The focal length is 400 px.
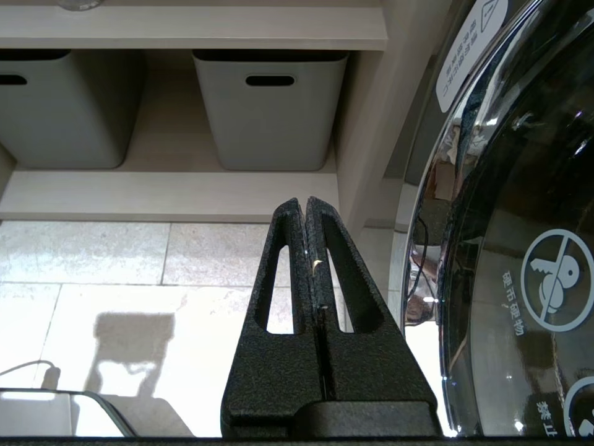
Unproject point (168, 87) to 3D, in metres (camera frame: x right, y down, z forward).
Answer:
(-0.330, -0.346, 1.005)

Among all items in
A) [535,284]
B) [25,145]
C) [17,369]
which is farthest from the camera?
[25,145]

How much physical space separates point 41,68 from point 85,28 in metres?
0.20

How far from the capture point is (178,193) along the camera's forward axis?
2.803ft

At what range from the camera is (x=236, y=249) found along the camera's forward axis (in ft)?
2.77

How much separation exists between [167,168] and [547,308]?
808mm

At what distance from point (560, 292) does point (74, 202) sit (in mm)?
875

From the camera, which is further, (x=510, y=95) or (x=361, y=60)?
(x=361, y=60)

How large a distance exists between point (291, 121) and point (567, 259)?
598 millimetres

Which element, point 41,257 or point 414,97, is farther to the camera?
point 41,257

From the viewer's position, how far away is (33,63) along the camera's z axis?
61.3cm

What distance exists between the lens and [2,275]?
0.78m

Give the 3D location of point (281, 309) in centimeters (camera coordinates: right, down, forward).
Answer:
(-3.1, 16.9, 78.4)

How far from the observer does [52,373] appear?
2.276 feet

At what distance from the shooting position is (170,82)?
1014mm

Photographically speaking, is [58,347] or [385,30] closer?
[385,30]

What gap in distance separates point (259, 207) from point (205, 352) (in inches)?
12.19

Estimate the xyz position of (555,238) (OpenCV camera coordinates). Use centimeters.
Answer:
(13.6, 0.8, 21.7)

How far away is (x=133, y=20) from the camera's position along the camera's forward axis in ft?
1.62

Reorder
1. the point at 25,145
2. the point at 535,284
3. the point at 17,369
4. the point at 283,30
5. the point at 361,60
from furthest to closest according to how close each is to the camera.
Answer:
the point at 25,145
the point at 17,369
the point at 361,60
the point at 283,30
the point at 535,284

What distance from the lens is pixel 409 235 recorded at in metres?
0.36

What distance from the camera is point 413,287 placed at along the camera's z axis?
1.220ft

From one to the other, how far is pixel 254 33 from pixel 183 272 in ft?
1.63
